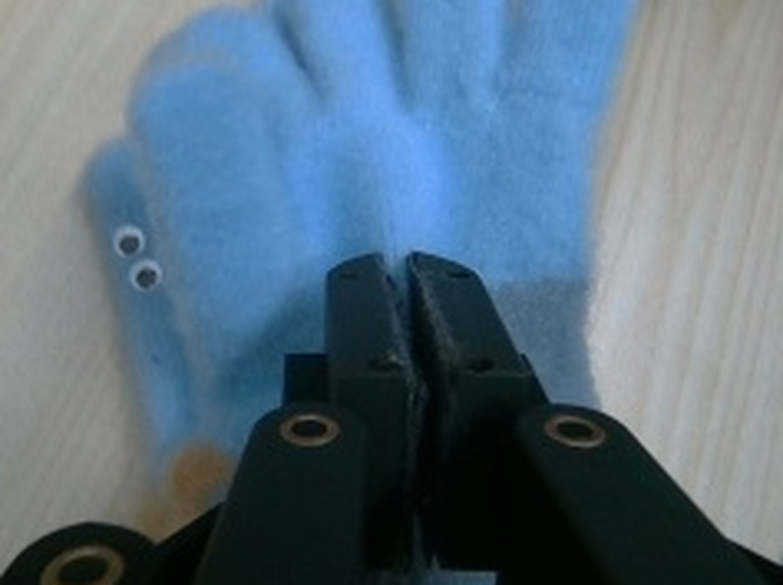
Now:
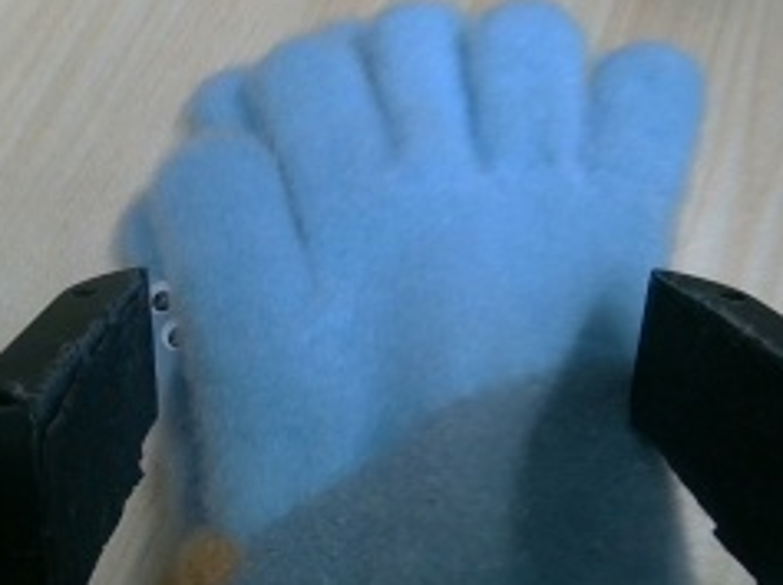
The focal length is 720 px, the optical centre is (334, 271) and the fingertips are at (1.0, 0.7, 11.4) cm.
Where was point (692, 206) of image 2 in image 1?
[620, 225]
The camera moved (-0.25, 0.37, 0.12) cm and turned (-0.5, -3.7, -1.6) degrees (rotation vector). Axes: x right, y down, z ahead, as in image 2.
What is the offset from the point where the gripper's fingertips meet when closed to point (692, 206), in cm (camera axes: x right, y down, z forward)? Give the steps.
In image 1: (620, 225)
Lens distortion: small
Without the rotation = (620, 225) rotated by (0.5, 3.7, 1.6) degrees = (677, 226)
Disparity in y = 226 − 206 = 20 px
Pixels from centre = 226 − 271 = -45 px
Depth = (focal length × move down − pixels from centre × move ahead) ÷ disparity = (720 × 0.37 − (-45) × 0.12) ÷ 20 = (266.4 − (-5.4)) ÷ 20 = 271.8 ÷ 20 = 13.6 cm
Right of the camera = (x − centre x) × depth ÷ focal length = (692 − 334) × 13.6 ÷ 720 = 6.8 cm
Down from the camera = (y − centre y) × depth ÷ focal length = (206 − 271) × 13.6 ÷ 720 = -1.2 cm
Offset = (right, down, depth) − fingertips = (6.8, -1.2, 13.6) − (1.0, 0.7, 11.4) = (5.8, -1.9, 2.2) cm
Between the fingers? no
